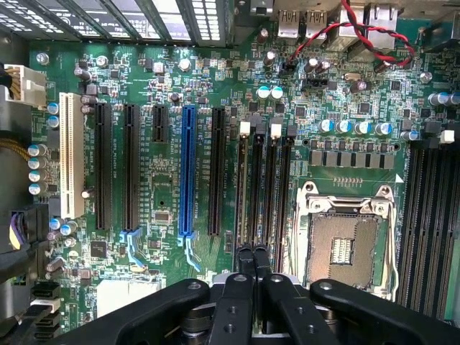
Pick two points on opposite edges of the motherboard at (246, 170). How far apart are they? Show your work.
Real size ≈ 27.7 cm
Edges: (30, 187), (415, 158)
Apparent size = √((415 - 30)² + (187 - 158)²) = 386 px
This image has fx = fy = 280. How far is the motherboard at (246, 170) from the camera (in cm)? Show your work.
Depth = focal length × real size / apparent size = 280 × 27.7 / 386 = 20.1 cm
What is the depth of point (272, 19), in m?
0.19
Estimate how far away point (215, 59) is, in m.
0.20
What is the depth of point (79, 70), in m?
0.19
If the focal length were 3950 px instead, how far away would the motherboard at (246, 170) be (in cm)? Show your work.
Depth = focal length × real size / apparent size = 3950 × 27.7 / 386 = 283.5 cm
